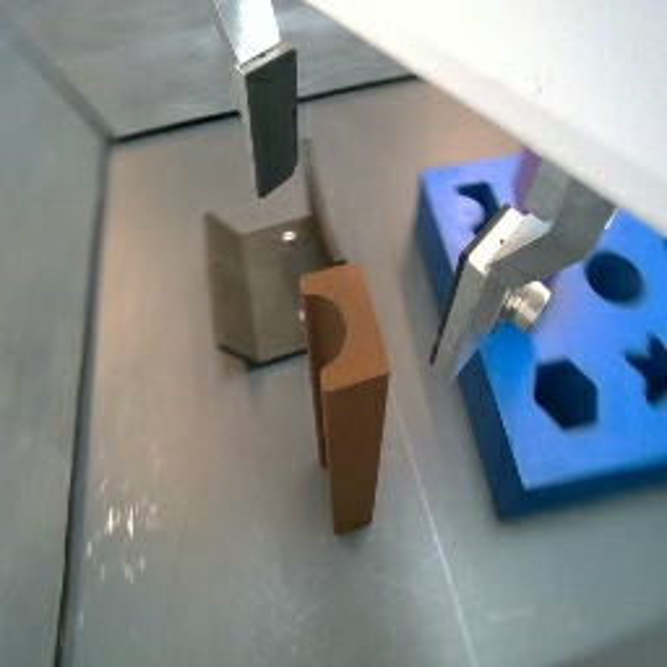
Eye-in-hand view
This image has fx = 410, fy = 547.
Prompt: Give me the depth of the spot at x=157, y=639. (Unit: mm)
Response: 258 millimetres

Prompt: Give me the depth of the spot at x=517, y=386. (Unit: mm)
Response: 271 millimetres

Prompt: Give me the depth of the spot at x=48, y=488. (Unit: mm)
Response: 284 millimetres

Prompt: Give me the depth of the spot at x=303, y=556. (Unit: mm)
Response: 277 millimetres

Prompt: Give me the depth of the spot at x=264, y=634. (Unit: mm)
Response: 257 millimetres

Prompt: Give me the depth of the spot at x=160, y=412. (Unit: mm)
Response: 330 millimetres

